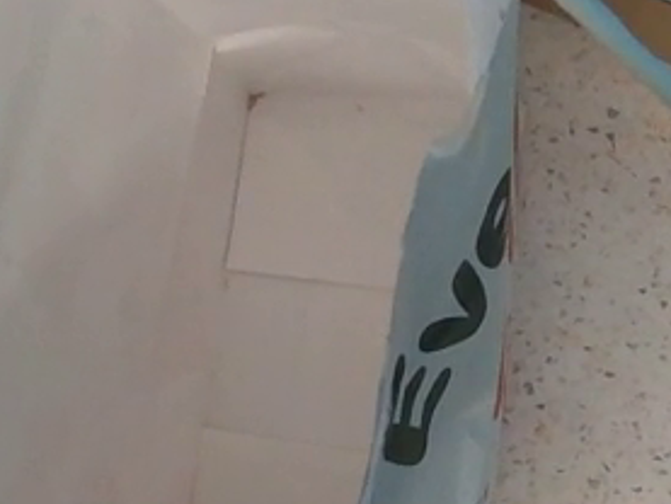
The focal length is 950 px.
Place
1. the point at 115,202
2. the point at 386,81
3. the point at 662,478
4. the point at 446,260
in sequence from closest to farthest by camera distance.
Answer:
the point at 446,260, the point at 115,202, the point at 662,478, the point at 386,81

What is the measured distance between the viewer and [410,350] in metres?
0.114

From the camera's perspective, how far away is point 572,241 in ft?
1.172

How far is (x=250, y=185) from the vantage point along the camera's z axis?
0.388 m

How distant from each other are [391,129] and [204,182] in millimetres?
76

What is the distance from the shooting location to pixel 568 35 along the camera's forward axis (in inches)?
14.58

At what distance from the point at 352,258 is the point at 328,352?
0.038 metres

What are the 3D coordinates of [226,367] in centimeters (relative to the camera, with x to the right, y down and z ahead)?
(-4.4, 4.6, 37.8)

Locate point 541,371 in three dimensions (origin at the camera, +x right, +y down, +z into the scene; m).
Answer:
(0.075, 0.044, 0.352)

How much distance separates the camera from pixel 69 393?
27.9 cm

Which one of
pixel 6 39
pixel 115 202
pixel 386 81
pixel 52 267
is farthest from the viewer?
pixel 386 81

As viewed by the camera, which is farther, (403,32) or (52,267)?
(403,32)

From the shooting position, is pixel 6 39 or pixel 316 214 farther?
pixel 316 214

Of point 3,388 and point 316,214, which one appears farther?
point 316,214

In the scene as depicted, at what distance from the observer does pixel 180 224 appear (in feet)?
1.135

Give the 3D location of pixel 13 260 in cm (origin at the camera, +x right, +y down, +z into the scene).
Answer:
(-8.6, 0.2, 24.8)

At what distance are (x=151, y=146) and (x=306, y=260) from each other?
0.283ft

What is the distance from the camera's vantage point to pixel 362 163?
37.9cm

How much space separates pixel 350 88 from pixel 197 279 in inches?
3.75

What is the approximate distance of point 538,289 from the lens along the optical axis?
0.357 meters

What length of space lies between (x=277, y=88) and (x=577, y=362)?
0.158 m

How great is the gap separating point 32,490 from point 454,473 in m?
0.170

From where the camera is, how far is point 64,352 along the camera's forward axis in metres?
0.277
